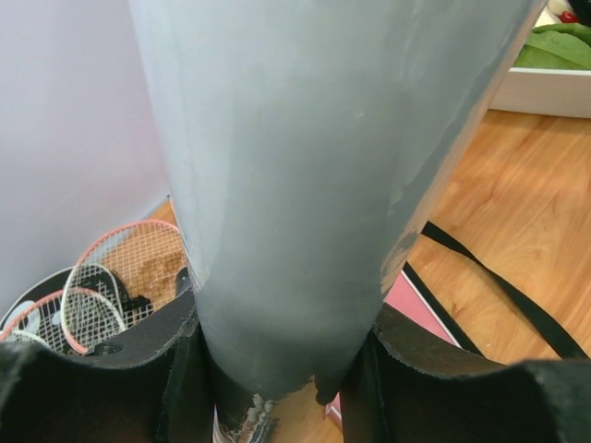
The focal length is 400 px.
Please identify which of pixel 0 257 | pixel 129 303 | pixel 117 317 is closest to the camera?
pixel 117 317

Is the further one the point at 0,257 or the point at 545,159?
the point at 0,257

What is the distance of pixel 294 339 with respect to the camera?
0.085 m

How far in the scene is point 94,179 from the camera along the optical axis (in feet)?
2.082

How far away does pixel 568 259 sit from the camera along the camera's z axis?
40.9 centimetres

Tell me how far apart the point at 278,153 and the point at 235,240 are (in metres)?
0.020

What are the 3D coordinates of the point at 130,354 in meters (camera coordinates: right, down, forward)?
(-0.031, 0.025, 0.075)

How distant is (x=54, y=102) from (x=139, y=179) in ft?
0.583

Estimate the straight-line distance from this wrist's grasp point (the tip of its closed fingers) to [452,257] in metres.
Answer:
0.354

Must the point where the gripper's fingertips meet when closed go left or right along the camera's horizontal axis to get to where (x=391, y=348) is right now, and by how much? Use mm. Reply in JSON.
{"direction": "right", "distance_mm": 26}

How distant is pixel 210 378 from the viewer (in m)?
0.110

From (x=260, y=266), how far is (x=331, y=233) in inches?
0.57

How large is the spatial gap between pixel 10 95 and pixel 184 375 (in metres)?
0.599

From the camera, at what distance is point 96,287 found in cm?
56.2

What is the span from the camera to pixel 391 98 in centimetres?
5.2

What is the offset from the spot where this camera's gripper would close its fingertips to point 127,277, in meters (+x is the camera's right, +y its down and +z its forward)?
(-0.244, 0.064, 0.436)

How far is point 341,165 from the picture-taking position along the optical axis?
5.7 centimetres

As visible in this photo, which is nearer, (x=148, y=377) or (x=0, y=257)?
(x=148, y=377)

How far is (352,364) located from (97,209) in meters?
0.654

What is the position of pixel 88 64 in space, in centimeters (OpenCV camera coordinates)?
(-30.2, -22.9, 57.0)

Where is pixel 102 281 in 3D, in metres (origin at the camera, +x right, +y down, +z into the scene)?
(-0.280, 0.087, 0.570)

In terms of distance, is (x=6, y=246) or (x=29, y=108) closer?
(x=29, y=108)

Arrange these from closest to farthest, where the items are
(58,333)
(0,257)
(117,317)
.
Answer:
1. (117,317)
2. (58,333)
3. (0,257)

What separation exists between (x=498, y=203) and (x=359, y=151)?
48.5 centimetres

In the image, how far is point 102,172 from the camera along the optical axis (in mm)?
640

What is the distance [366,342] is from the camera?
97 millimetres

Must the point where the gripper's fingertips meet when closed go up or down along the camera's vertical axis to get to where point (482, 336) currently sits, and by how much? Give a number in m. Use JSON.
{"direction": "down", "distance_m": 0.092}
